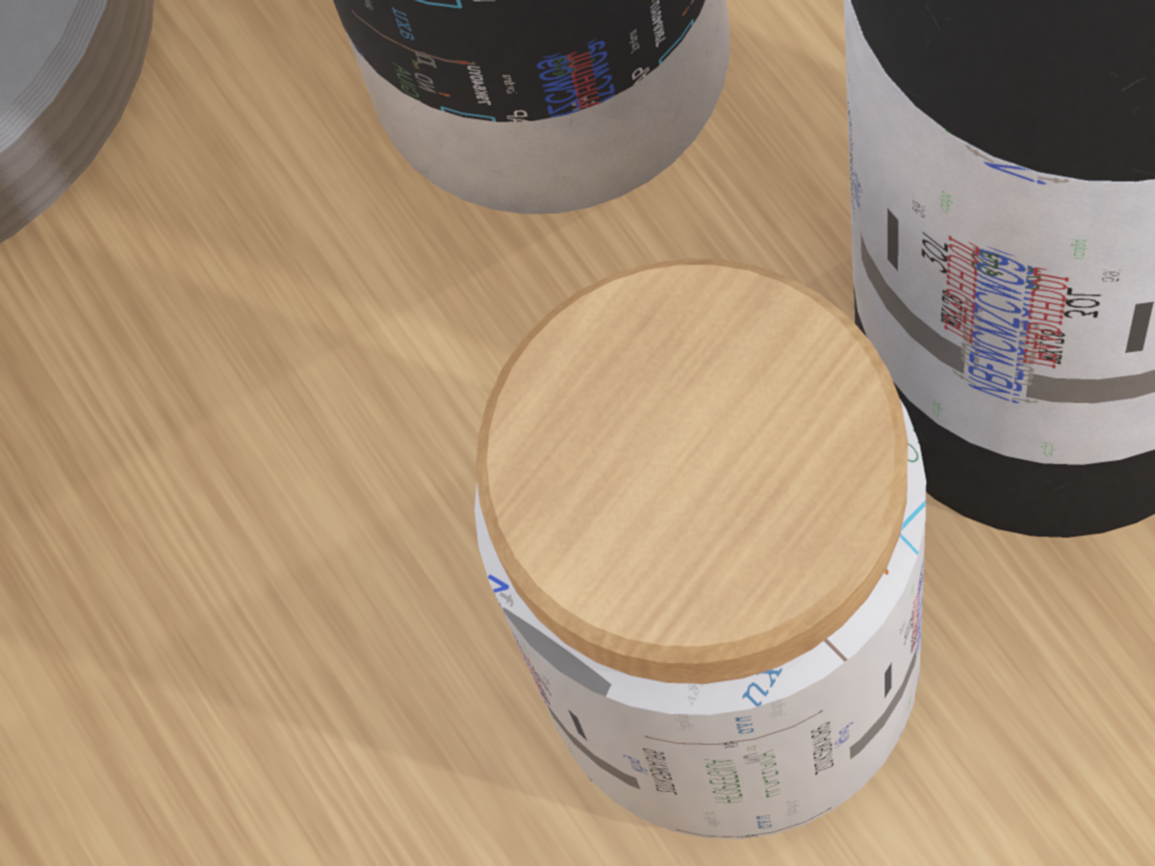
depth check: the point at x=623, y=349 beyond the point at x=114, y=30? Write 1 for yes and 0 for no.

0

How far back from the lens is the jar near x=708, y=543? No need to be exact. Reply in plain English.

39 centimeters or so.

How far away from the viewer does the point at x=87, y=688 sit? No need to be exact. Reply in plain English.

Looks like 51 centimeters.

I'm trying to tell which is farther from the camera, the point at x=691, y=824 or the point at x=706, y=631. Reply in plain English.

Probably the point at x=691, y=824.

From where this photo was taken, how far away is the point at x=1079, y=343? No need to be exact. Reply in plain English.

Close to 41 centimeters.

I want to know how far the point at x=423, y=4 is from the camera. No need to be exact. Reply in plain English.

Its depth is about 46 centimeters.

